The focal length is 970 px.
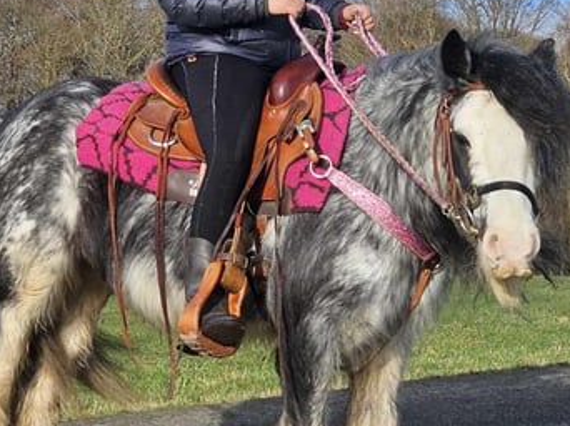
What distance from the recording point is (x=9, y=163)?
540 cm

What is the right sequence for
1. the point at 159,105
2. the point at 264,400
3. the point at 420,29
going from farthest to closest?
1. the point at 420,29
2. the point at 264,400
3. the point at 159,105

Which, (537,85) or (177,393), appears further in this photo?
(177,393)

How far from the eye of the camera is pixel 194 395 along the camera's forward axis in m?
9.09

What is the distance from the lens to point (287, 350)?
4436 millimetres

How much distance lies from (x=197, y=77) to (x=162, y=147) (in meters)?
0.44

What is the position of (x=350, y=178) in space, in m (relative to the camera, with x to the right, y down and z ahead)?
(0.29, -0.15, 4.40)

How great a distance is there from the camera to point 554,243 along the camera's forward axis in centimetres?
419

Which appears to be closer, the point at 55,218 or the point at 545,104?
the point at 545,104

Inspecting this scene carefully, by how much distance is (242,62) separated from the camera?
182 inches

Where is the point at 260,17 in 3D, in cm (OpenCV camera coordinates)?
(-11, -91, 453)

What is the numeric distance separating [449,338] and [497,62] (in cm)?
1118

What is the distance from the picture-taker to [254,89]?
459 centimetres

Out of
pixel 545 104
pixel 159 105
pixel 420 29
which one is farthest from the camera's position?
pixel 420 29

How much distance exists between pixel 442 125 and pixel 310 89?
75 cm

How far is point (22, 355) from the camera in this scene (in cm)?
526

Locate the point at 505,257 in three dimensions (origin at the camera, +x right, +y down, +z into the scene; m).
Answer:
(0.84, 0.17, 3.77)

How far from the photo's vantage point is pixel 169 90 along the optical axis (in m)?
4.94

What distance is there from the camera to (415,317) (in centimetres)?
456

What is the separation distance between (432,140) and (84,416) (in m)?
4.85

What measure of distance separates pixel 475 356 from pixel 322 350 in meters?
8.14

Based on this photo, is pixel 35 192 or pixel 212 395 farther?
pixel 212 395

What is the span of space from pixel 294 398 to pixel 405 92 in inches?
58.1
